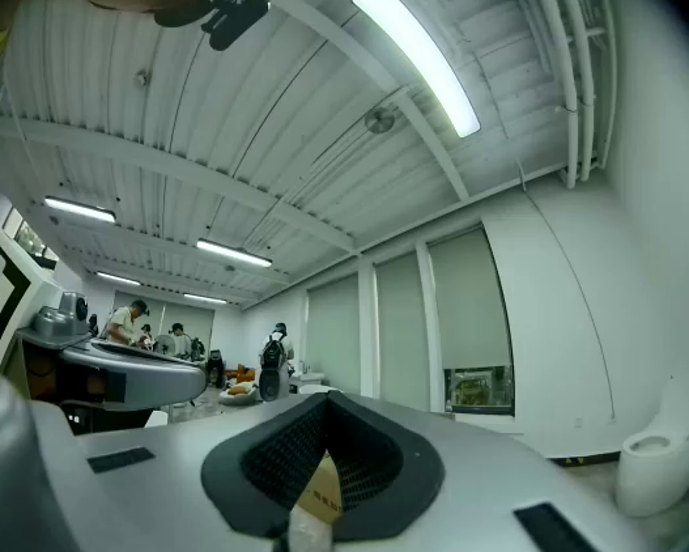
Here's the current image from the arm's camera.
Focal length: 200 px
> Can you tell how far the surface at (399,377) is from the camera?
1: 2.30 meters
2: 1.38 meters
1
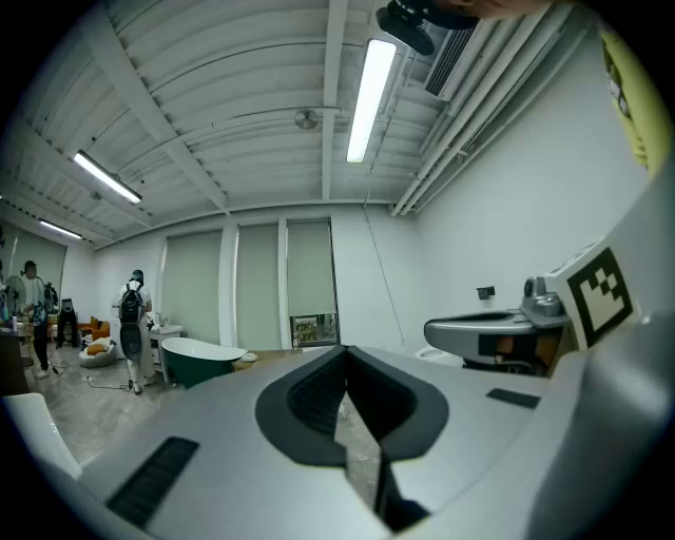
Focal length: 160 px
> Can you tell how far the surface at (362,237) is from the camera?
1: 2.51 meters
2: 5.07 meters
1
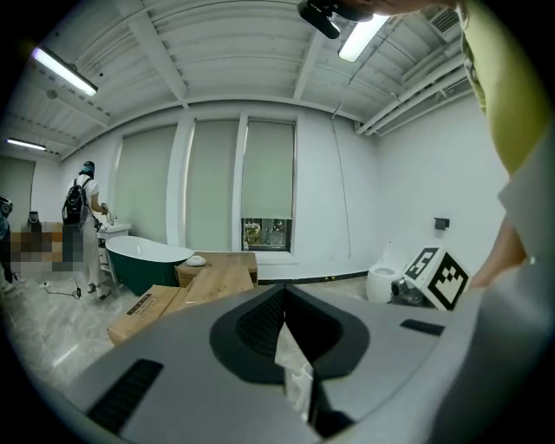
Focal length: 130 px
> Can you tell how far the surface at (191,127) is from the camera?
1: 0.72 meters
2: 1.53 meters
2
